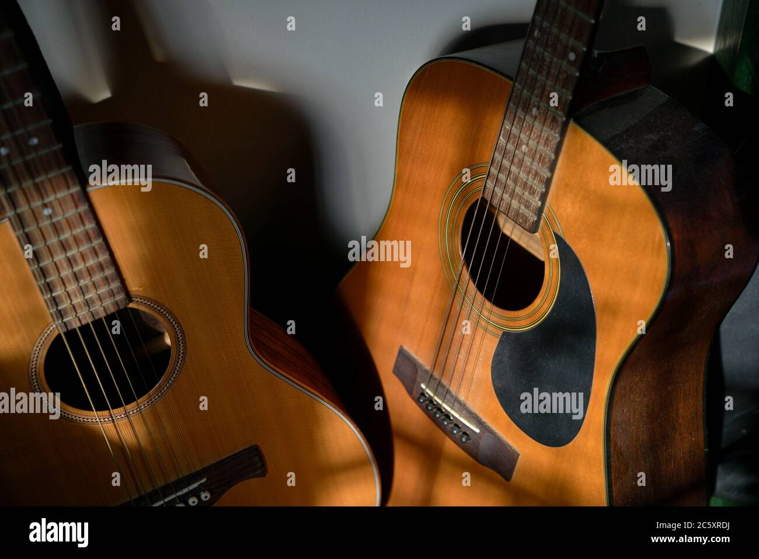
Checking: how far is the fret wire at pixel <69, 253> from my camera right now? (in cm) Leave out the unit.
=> 61
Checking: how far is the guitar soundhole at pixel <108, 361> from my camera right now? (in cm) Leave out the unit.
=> 70
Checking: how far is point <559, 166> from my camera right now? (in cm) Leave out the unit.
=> 62
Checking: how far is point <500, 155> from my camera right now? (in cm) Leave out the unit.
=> 65
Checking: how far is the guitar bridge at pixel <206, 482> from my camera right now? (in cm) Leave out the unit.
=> 73
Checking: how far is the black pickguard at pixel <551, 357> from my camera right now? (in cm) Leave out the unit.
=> 66
